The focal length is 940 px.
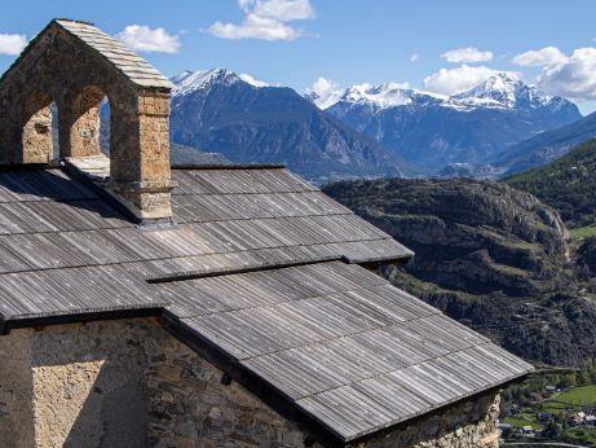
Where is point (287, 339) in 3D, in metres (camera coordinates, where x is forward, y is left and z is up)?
(12.42, 0.14, -1.55)

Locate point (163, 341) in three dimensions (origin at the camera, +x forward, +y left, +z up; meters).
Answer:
(12.17, 1.76, -1.54)

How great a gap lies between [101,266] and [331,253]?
5.52 m

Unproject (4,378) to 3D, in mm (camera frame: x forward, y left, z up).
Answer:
(11251, 3584, -1888)

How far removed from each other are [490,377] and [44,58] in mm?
8522

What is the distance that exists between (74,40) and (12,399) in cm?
597

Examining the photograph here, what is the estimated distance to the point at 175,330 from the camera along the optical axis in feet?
38.9

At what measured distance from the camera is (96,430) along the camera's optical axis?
11.8 meters

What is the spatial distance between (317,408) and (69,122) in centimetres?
716

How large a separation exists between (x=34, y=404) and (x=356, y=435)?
12.8ft

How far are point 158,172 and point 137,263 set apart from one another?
198 centimetres

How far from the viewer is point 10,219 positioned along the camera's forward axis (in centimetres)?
1280

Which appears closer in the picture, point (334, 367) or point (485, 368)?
point (334, 367)

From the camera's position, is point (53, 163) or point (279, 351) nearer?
point (279, 351)

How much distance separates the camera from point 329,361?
40.3ft

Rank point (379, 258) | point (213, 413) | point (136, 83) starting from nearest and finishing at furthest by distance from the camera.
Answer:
point (213, 413) → point (136, 83) → point (379, 258)

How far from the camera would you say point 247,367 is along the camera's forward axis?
11159 millimetres

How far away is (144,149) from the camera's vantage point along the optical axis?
46.5 feet

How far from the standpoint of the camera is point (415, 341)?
1436 centimetres

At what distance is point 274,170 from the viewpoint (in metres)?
19.7

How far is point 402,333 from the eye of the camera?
1448 centimetres

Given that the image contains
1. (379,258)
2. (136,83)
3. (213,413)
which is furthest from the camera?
(379,258)

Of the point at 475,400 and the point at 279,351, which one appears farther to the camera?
the point at 475,400
